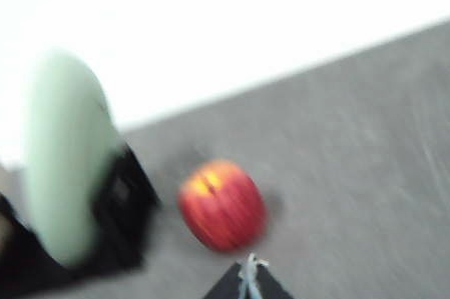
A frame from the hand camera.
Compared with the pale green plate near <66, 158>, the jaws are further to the right in the image.
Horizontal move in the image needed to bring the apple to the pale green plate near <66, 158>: left.
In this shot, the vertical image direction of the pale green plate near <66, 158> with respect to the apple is up.
